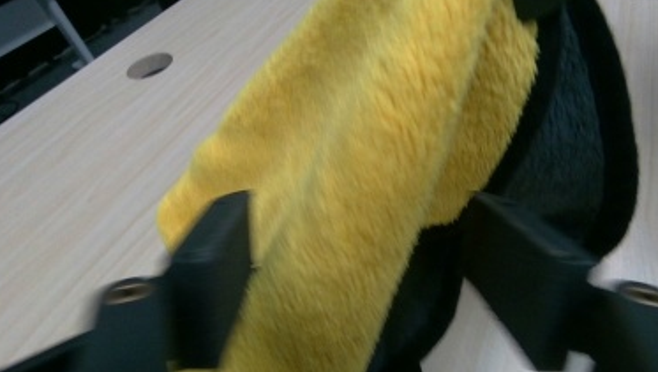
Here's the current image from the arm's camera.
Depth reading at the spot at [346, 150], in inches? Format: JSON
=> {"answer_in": 3.4}
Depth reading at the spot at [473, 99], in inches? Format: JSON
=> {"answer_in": 3.5}
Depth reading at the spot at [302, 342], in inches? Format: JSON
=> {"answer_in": 3.6}
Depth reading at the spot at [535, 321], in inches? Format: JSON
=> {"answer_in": 2.8}
